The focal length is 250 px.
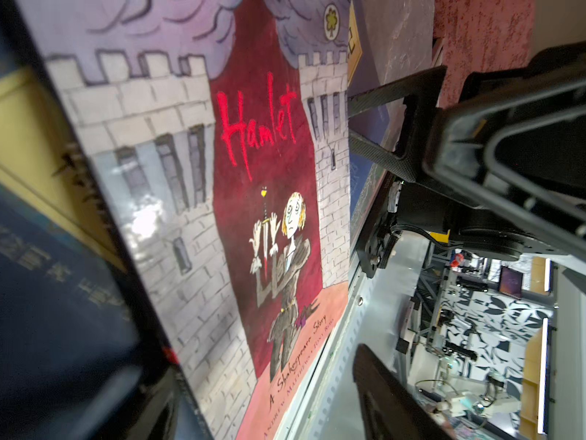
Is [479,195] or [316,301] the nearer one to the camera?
[479,195]

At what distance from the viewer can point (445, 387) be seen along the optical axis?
2.711ft

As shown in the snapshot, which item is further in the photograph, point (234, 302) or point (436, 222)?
point (436, 222)

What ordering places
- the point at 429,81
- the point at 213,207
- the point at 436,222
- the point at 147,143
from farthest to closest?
the point at 436,222
the point at 429,81
the point at 213,207
the point at 147,143

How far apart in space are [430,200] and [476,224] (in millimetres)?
50

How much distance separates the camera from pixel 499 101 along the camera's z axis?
6.5 cm

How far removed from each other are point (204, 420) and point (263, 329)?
0.040m

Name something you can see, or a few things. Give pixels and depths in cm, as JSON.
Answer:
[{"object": "red-and-grey book", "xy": [263, 198], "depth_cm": 10.1}]

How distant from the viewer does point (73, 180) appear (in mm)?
56

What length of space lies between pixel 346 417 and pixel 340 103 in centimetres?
39.6

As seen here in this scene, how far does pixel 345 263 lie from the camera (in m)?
0.189

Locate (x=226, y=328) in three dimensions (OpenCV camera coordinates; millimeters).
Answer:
(-27, 41, 97)

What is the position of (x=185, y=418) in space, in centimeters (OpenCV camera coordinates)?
(-4.6, 7.8, 10.0)

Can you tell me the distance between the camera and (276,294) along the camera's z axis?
4.85 inches

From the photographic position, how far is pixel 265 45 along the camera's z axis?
0.085m

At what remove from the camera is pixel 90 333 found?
0.067m

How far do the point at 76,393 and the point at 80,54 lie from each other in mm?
83

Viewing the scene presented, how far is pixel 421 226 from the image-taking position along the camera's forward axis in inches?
11.35
